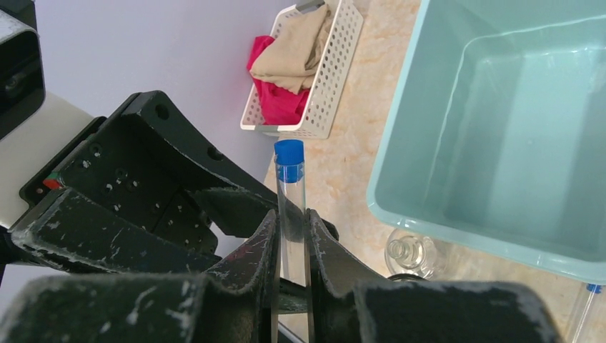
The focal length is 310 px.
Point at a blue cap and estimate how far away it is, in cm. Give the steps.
Pixel: (289, 146)
Edges: (275, 152), (303, 152)
Span in the image = 303 - 275 = 28 px
Real span ≈ 1.2 cm
Depth = focal length · real span / span in the image = 310 · 1.2 / 28 = 13.3 cm
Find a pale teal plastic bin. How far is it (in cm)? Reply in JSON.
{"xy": [489, 179], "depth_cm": 38.4}
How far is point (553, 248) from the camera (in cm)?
31.4
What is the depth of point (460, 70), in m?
0.42
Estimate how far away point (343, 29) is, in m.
0.59
